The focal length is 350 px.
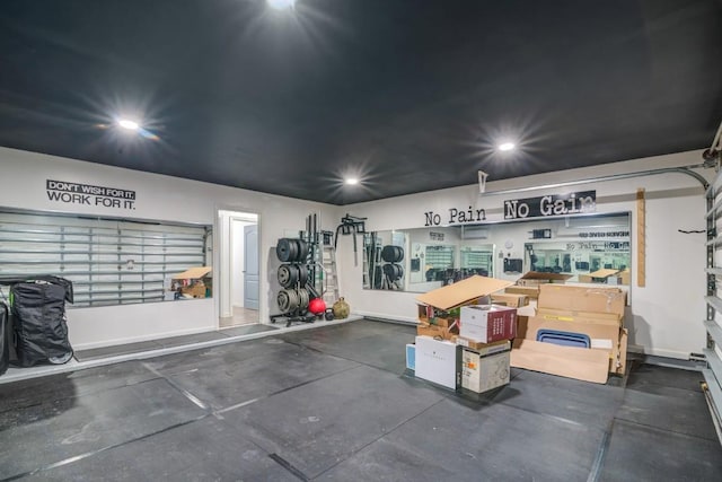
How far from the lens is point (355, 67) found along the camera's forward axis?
250cm

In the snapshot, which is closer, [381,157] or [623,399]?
[623,399]

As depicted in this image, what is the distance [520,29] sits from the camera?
2088 millimetres

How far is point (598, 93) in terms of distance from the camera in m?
2.88

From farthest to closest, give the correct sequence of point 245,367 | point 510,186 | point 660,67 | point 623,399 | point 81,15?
point 510,186 → point 245,367 → point 623,399 → point 660,67 → point 81,15

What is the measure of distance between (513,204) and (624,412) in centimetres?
346

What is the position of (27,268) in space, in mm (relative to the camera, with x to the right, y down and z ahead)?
(-4400, 357, 4586)

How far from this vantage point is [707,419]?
2.91 meters

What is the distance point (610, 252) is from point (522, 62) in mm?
3717

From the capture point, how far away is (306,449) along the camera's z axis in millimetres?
2469

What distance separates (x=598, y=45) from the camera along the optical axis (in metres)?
2.23

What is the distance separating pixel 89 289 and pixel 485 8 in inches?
233

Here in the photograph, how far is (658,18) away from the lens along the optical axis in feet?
6.51

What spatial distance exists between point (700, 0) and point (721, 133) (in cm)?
210

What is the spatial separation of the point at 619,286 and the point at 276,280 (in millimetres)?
5879

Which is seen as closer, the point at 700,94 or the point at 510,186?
the point at 700,94

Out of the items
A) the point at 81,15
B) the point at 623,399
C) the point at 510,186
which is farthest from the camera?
the point at 510,186

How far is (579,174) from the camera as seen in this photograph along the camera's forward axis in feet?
17.0

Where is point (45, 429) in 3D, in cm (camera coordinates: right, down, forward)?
(-249, 149, 274)

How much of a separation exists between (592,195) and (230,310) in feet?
24.1

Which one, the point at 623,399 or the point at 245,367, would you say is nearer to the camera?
the point at 623,399

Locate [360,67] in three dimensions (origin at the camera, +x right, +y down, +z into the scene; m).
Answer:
(0.00, -1.25, 2.51)

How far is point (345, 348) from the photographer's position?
519 centimetres
